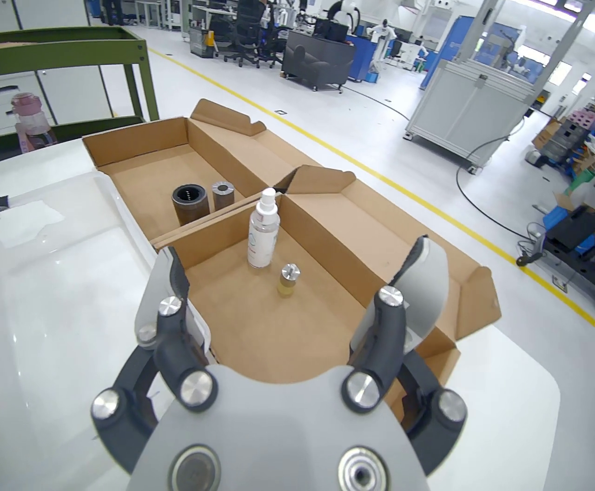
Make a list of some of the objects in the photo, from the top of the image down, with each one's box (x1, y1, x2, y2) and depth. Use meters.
- black office chair: [224, 0, 265, 68]; 3.545 m
- black office chair: [259, 0, 291, 68]; 3.773 m
- blue cabinet: [347, 35, 377, 81]; 3.821 m
- black office chair: [388, 40, 403, 58]; 5.973 m
- gray machine cabinet: [406, 60, 533, 167]; 2.153 m
- cardboard box: [83, 100, 318, 240]; 0.478 m
- cardboard box: [153, 166, 501, 383]; 0.311 m
- small steel cylinder: [212, 181, 235, 211]; 0.383 m
- dark metal hollow cylinder: [172, 184, 210, 226]; 0.329 m
- white spray bottle: [248, 188, 280, 268]; 0.281 m
- small steel cylinder: [278, 264, 301, 297]; 0.299 m

